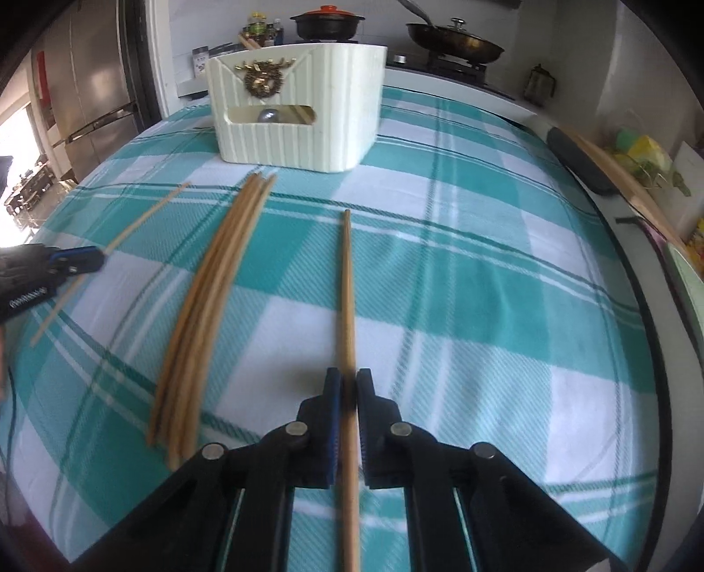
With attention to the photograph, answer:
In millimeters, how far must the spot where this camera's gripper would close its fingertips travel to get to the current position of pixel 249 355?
53

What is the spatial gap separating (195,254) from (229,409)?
0.379 ft

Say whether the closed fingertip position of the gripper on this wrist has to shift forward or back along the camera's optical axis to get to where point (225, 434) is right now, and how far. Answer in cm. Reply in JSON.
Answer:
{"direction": "back", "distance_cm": 2.0}

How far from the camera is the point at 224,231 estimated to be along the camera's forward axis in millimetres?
182

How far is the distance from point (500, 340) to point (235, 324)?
6.14 inches

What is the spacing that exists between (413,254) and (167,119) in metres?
0.661

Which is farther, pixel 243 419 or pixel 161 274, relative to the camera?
pixel 161 274

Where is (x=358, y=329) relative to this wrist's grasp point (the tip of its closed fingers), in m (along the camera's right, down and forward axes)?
(0.005, -0.023, 0.016)

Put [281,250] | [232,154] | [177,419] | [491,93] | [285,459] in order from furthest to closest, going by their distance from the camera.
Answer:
[491,93]
[232,154]
[281,250]
[177,419]
[285,459]

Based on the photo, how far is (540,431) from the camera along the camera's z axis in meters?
0.111

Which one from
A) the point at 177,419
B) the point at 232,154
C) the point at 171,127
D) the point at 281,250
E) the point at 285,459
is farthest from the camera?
the point at 171,127

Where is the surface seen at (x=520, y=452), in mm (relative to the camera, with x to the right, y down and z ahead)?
(92, 79, 106)

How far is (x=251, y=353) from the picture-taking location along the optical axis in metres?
0.134

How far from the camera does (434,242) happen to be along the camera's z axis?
18.8cm

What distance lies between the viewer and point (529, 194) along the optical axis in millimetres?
250

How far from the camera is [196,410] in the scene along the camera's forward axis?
0.367ft

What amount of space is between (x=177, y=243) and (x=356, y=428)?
0.184m

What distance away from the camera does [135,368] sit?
121mm

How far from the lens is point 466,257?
181mm

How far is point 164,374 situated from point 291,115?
24.3 centimetres

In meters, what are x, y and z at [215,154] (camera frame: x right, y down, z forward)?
(-0.161, -0.184, 0.266)

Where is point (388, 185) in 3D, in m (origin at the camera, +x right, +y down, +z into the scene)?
(0.037, -0.107, 0.227)

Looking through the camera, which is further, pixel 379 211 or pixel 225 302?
pixel 379 211

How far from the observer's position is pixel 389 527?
0.088m

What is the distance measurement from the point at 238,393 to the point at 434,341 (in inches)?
4.22

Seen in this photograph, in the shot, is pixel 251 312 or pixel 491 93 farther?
pixel 491 93

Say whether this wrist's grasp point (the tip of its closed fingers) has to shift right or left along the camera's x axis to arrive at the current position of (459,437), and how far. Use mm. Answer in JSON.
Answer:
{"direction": "right", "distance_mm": 54}
